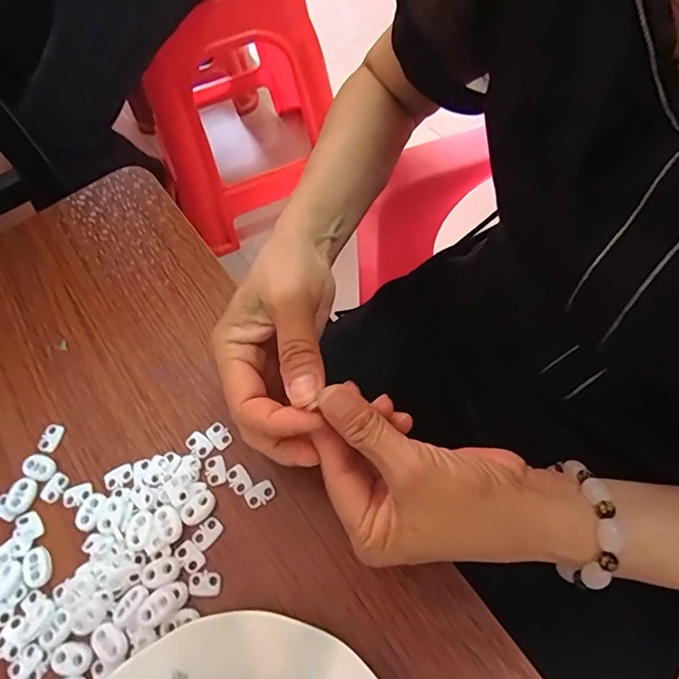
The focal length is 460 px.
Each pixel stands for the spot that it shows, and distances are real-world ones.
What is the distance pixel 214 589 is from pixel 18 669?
11.5 cm

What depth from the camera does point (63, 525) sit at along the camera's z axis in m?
0.30

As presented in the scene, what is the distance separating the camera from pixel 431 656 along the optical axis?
0.25 meters

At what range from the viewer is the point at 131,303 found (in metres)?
0.38

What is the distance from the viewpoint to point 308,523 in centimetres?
28.6

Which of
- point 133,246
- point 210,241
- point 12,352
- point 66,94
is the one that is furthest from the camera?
point 210,241

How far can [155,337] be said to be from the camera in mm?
359

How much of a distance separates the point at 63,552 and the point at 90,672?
7.0cm

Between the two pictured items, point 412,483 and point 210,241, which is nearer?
point 412,483

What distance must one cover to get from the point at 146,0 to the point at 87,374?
54.0cm

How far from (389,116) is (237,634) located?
1.226 ft

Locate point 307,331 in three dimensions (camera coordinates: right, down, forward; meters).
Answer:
(-0.017, -0.004, 0.240)

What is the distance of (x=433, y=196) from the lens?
0.48m

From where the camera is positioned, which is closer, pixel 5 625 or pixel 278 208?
pixel 5 625

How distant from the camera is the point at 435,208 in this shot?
49.6 cm

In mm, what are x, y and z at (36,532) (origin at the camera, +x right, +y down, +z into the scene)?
(-192, 123, 295)

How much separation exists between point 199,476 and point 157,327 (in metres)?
0.13

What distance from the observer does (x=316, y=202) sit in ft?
1.01

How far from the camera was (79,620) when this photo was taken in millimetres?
264

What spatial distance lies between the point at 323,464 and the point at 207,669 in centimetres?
12.6

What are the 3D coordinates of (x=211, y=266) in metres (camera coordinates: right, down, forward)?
(-0.108, -0.061, 0.392)

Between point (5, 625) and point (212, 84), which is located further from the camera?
point (212, 84)

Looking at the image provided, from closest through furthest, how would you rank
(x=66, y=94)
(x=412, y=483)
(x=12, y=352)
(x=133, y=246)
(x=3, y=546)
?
(x=412, y=483), (x=3, y=546), (x=12, y=352), (x=133, y=246), (x=66, y=94)
